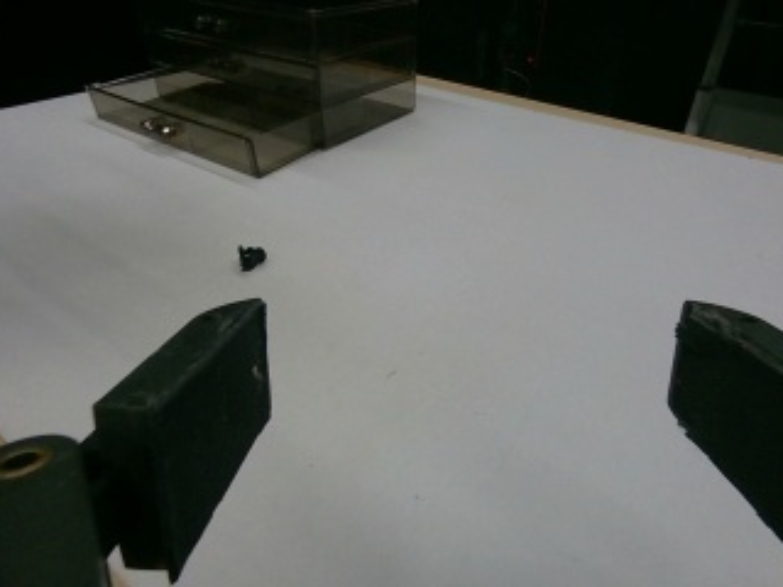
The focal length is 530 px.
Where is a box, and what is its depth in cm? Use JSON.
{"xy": [287, 74], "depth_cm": 43.2}
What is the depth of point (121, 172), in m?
0.407
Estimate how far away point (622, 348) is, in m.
0.257
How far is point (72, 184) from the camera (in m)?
0.388
